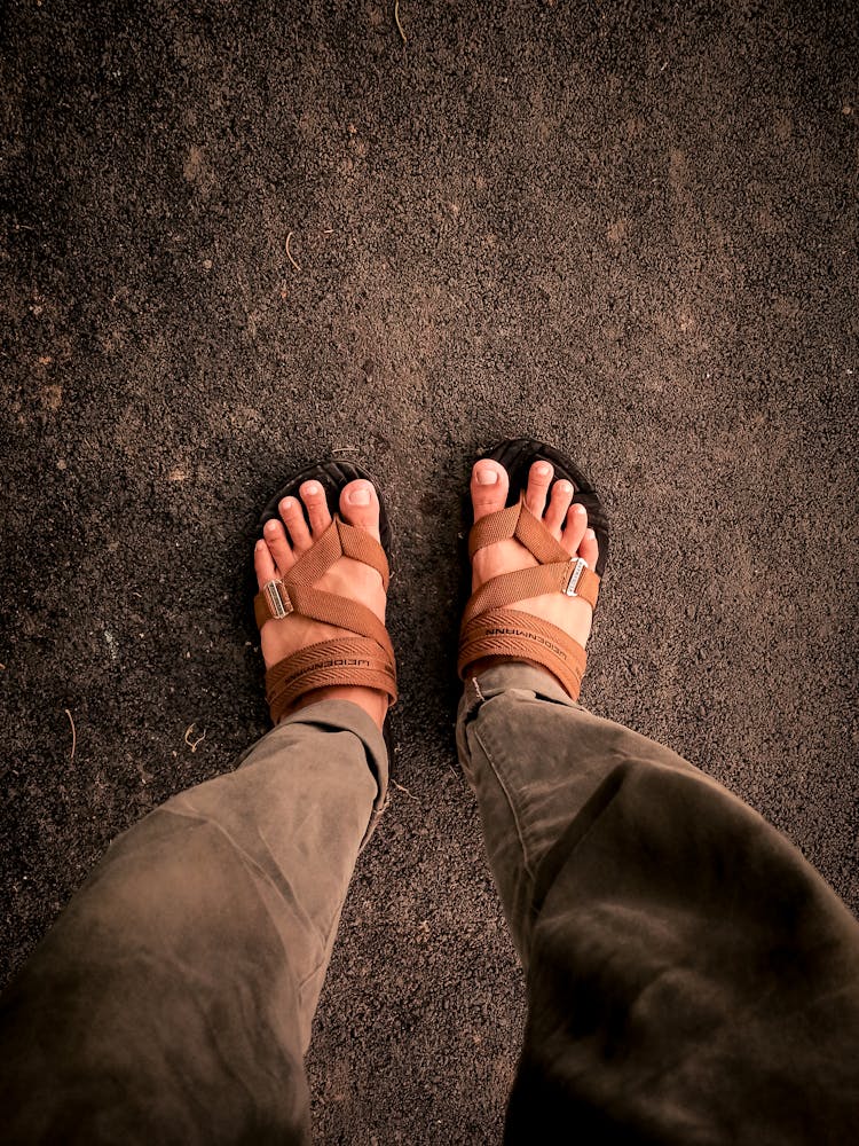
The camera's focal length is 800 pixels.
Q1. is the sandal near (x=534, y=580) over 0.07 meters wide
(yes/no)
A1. yes

